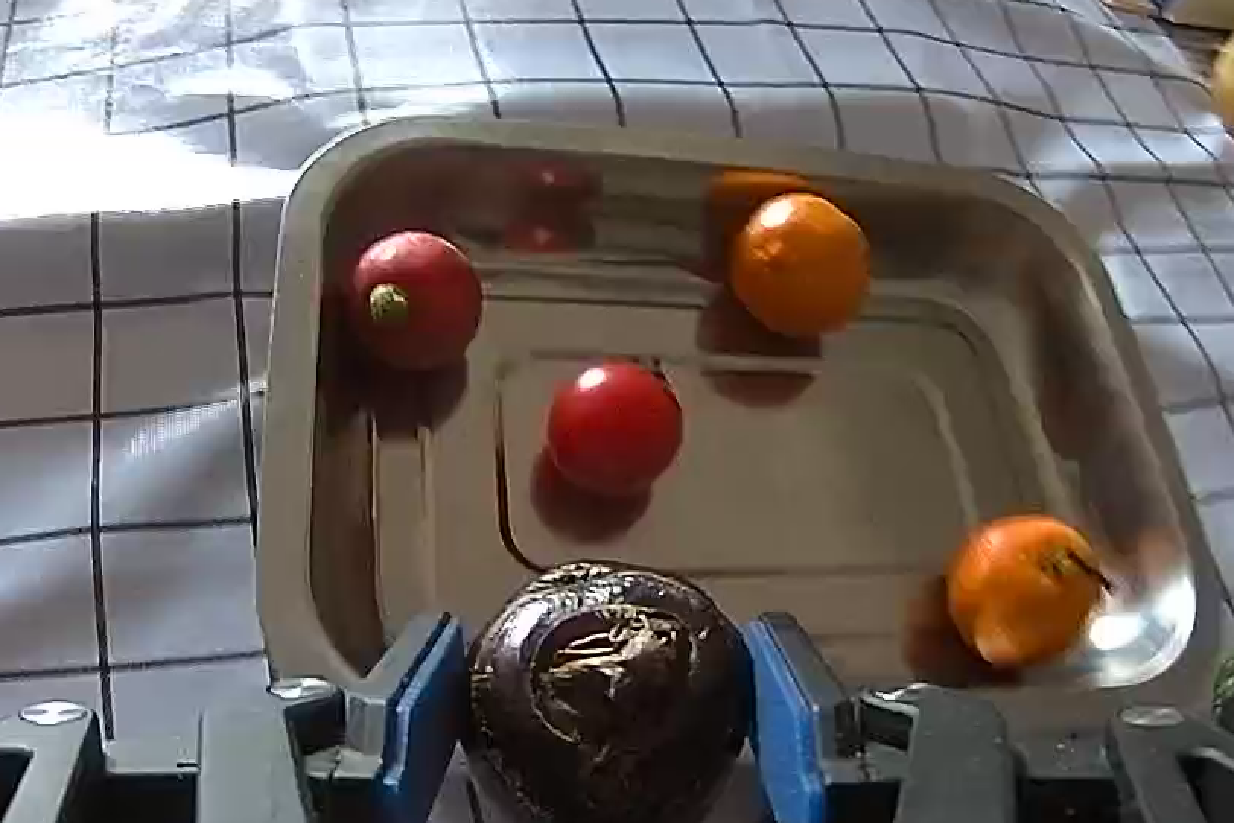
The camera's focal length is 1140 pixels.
**Question:** In the camera view, does sliding the red tomato at [615, 416] away from the dark red fruit at [413, 292] mean moving it right or left?
(A) left (B) right
**Answer:** B

**Question:** To move the view from the red tomato at [615, 416] over to the dark red fruit at [413, 292], should the frame pan right or left?
(A) left (B) right
**Answer:** A

**Question:** To keep the part of the steel tray at [986, 388] in view, which half of the photo should you cover, the left or right?
(A) left (B) right
**Answer:** A

**Question:** Going by the picture, should the steel tray at [986, 388] be shifted right or left to make it less off-centre?
(A) left (B) right
**Answer:** A

